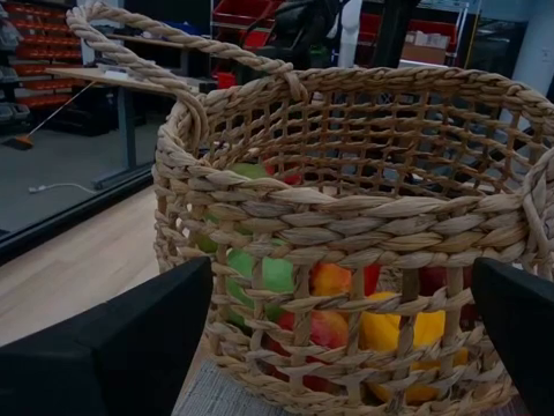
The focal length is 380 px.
Query: Which is further into the scene, the point at 36,44 or the basket at 369,231?
Result: point at 36,44
Query: Tell me the distance between the camera and the point at 144,136. Give it in cm. Number only.
Result: 428.6
Query: Does the point at 184,326 fall at a range of less than 16 centimetres from the camera?
Result: yep
Query: the point at 546,101 or the point at 117,269 nearer to camera
Result: point at 546,101
Query: Report the point-to-point distance between the basket at 369,231 and the point at 124,369. Give it in cm. Number only.
Result: 9.8
Query: Tell me how far into the scene the point at 149,203 sits, measured from the camera. Give it in cm. Number only.
Result: 60.8
